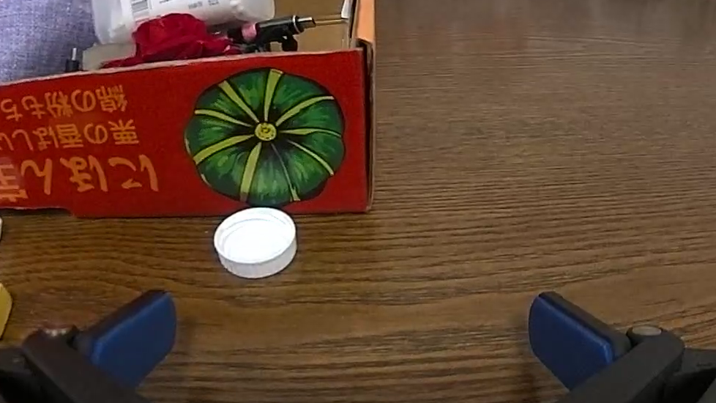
Could you tell me the width of the white cap @ (252, 241), in inches? Roughly 1.2 inches.
Farther one, the white cap @ (252, 241) or the purple cloth @ (25, 33)? The purple cloth.
